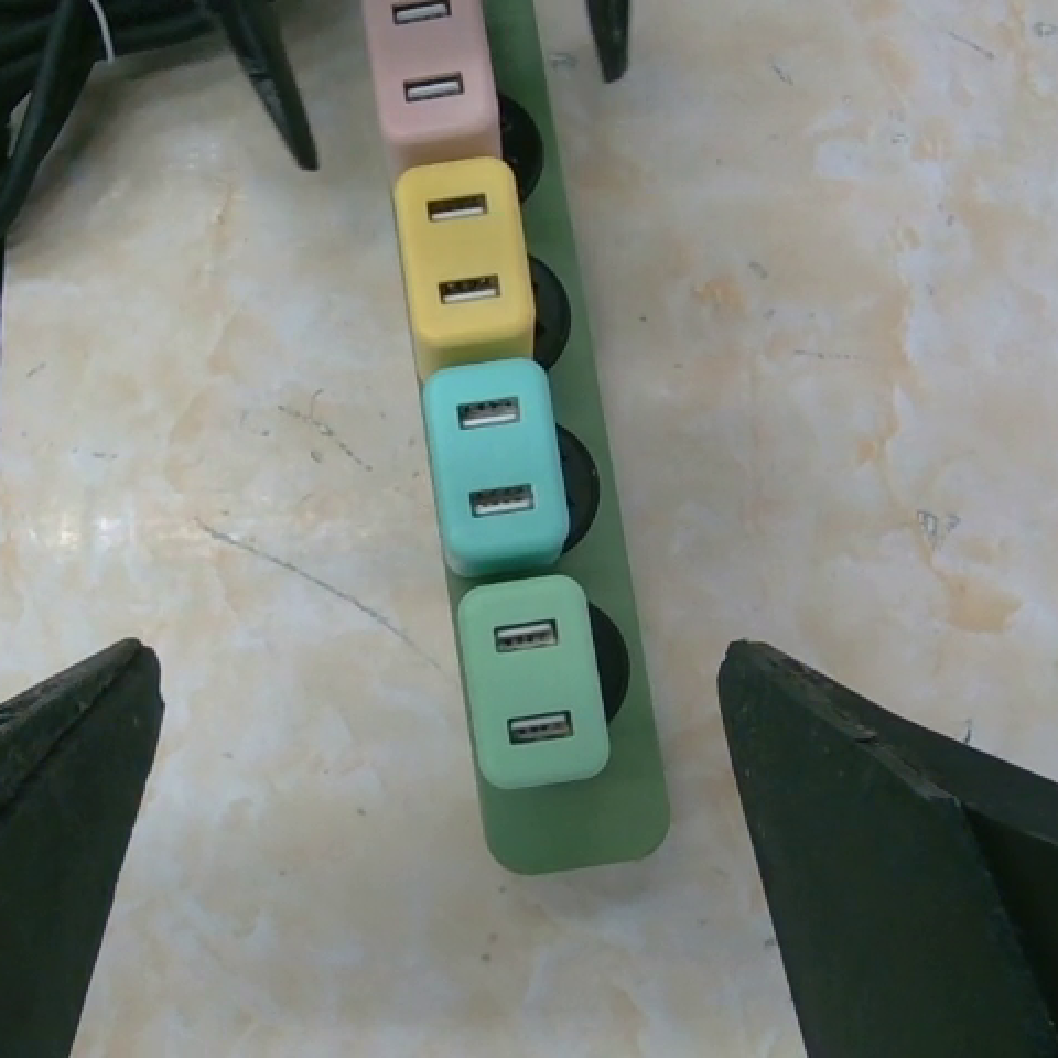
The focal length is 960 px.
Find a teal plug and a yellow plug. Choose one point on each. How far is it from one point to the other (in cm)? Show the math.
Teal plug: at (499, 483), depth ≈ 19.0 cm
Yellow plug: at (452, 199), depth ≈ 19.8 cm
Offset in the image plane ≈ 6.0 cm
Depth offset = 19.8 - 19.0 = 0.8 cm
Total distance = √(offset in the image plane² + depth offset²) = √(6.0² + 0.8²) = 6.1 cm
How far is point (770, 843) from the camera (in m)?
0.127
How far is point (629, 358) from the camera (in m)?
0.271
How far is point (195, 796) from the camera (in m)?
0.259
